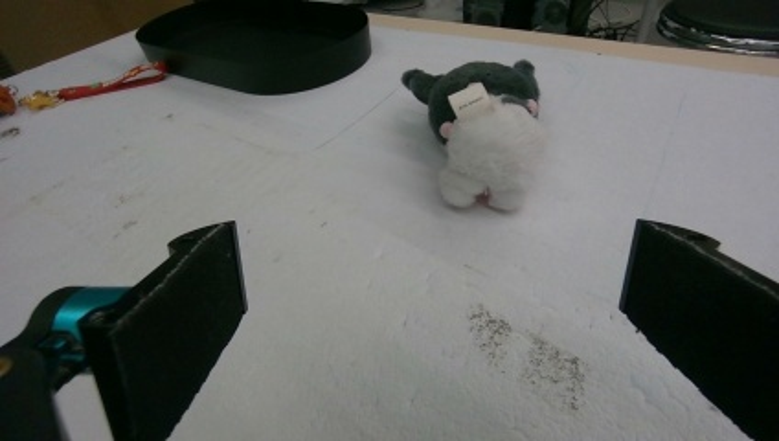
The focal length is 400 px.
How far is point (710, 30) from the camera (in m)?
0.811
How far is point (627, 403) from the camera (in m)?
0.144
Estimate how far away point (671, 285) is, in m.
0.078
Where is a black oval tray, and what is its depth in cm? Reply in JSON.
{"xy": [263, 48], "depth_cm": 44.8}
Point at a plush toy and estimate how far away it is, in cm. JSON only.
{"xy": [493, 138], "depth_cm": 18.9}
